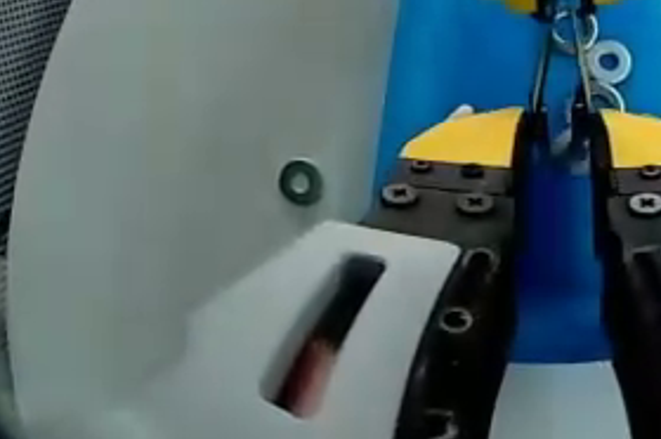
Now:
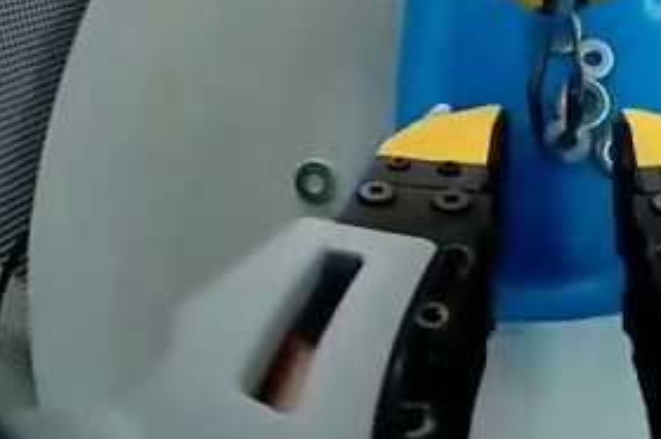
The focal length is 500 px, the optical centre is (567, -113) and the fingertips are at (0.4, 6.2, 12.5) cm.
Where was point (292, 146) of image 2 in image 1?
[282, 146]
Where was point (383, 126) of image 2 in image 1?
[374, 128]
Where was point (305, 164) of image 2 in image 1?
[290, 162]
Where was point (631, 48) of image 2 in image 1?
[650, 52]
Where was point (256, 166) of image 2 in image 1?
[241, 164]
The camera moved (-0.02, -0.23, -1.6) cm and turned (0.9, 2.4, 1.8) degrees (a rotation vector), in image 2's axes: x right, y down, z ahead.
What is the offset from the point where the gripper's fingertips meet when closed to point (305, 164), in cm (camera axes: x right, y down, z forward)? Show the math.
Match in image 1: (290, 162)
Lens distortion: noticeable, but triangulation still works here
Corrected for the turn = (290, 162) rotated by (-0.9, -2.4, -1.8) degrees = (269, 188)
Disparity in x = 269 − 305 = -36 px
Pixels from centre = 269 − 567 = -298 px
Depth = (focal length × move right − pixels from centre × move ahead) / disparity = (500 × (-0.02) − (-298) × (-1.6)) / (-36) = (-10 − 476.8) / (-36) = -486.8 / (-36) = 13.5 cm
Right of the camera ≈ -9.0 cm
Down from the camera ≈ 9.5 cm
From the fingertips = (right, down, depth) − fingertips = (-9.0, 9.5, 13.5) − (0.4, 6.2, 12.5) = (-9.4, 3.3, 1.0) cm
Between the fingers? no
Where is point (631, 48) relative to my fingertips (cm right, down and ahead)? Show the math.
Match in image 1: (650, 52)
Lens distortion: small
Corrected for the turn = (650, 52) rotated by (-0.9, -2.4, -1.8) degrees = (634, 57)
Disparity in y = 57 − 48 = 9 px, too small to triangulate
Depth by eye ≈ 18.2 cm
Right of the camera ≈ 2.4 cm
Down from the camera ≈ 6.1 cm
From the fingertips = (right, down, depth) − fingertips = (2.4, 6.1, 18.2) − (0.4, 6.2, 12.5) = (2.0, -0.1, 5.7) cm
Between the fingers? no
